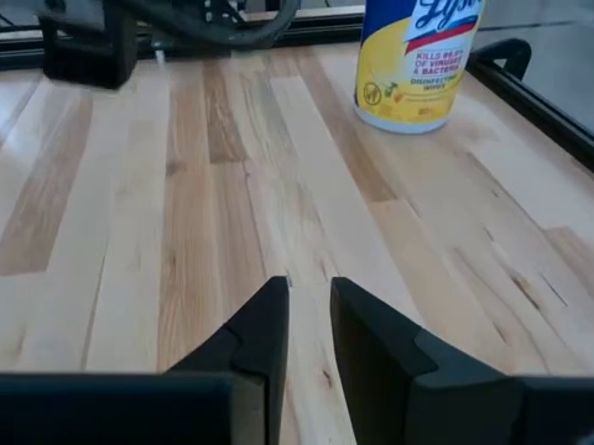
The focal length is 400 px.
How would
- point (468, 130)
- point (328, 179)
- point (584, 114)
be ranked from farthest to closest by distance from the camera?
point (584, 114) → point (468, 130) → point (328, 179)

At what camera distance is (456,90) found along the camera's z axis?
16.82 inches

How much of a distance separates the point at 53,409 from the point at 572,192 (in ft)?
1.436

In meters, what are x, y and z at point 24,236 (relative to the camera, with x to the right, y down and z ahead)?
(-0.226, 0.012, 0.317)

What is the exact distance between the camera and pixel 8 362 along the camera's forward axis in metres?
0.238

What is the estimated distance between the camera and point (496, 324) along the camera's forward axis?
0.273m

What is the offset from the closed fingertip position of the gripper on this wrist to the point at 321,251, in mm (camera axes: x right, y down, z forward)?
(15, 3, 206)

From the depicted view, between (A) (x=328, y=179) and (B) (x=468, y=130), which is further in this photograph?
(B) (x=468, y=130)

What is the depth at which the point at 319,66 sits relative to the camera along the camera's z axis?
57.3cm

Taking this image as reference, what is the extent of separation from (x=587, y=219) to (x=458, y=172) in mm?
108

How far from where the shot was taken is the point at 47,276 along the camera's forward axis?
28.8cm

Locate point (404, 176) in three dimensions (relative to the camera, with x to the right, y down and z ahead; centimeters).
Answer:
(10.0, -4.4, 38.9)

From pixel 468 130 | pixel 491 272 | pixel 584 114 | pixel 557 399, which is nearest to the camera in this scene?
pixel 557 399

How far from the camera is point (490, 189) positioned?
0.376m

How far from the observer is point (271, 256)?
1.018 feet

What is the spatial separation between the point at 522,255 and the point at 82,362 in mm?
322

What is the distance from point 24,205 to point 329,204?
274 mm

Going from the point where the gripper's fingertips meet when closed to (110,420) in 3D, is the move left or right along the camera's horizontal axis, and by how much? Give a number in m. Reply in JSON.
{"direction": "left", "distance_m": 0.020}

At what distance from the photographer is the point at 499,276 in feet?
0.990

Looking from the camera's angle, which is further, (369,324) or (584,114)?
(584,114)

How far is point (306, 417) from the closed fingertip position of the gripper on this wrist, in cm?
14.5

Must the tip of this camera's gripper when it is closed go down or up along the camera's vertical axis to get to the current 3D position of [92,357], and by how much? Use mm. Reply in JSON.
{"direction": "down", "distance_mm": 66}

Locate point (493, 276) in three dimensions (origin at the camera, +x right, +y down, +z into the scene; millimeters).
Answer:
(142, 39, 302)

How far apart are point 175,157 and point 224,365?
0.372 m

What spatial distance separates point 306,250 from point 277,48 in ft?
1.379

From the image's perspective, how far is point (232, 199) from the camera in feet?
1.172

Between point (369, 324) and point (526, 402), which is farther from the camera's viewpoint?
point (369, 324)
